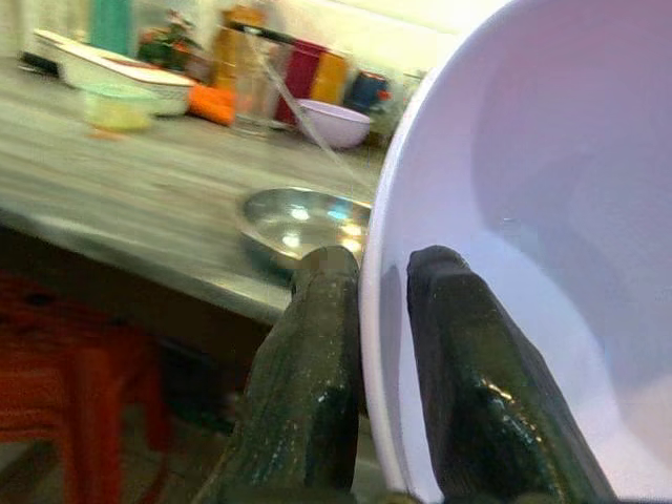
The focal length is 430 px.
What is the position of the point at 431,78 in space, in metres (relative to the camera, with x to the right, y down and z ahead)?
(0.016, -0.029, 0.074)

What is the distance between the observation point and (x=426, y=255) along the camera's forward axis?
82mm

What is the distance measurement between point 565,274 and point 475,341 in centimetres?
8.3

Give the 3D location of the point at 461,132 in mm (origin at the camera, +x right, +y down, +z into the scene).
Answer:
(30, -27, 101)

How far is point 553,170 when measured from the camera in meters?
0.120

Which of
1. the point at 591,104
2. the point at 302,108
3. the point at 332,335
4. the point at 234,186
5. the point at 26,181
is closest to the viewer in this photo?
the point at 332,335

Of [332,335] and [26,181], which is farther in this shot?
[26,181]

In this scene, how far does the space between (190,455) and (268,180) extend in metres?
0.703

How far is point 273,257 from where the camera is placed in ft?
0.970

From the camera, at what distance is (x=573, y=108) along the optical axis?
0.112 m

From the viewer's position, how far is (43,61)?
0.721 meters

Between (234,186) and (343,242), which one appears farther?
(234,186)

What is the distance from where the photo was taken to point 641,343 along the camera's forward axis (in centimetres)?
12.8

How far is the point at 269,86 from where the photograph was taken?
646 mm

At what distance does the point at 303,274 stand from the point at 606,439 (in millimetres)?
109

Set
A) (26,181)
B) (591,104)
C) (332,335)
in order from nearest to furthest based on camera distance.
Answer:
(332,335) → (591,104) → (26,181)

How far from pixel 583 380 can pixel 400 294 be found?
2.91 inches

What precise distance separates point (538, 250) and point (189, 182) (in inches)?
14.60

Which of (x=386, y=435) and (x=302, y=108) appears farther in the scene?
(x=302, y=108)

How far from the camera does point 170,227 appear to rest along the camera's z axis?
330 mm

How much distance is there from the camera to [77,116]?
535 millimetres

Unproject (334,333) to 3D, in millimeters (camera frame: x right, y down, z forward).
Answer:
(0, 13, 65)
